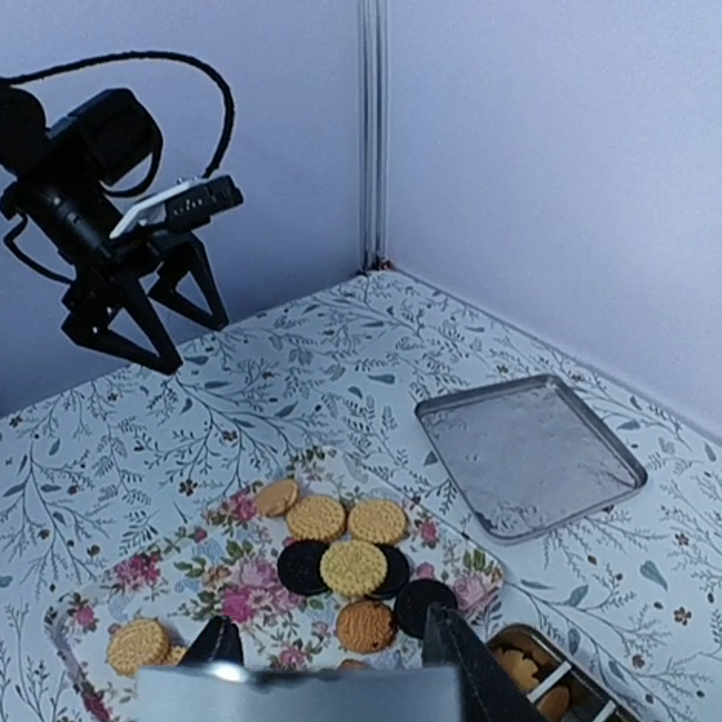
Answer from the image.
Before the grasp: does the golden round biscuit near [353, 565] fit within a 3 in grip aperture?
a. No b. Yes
b
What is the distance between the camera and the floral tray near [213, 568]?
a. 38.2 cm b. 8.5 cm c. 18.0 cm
a
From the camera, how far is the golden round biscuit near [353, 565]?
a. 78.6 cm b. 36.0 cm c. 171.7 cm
b
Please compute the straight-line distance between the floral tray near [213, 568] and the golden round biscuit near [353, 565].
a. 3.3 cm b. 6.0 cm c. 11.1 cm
c
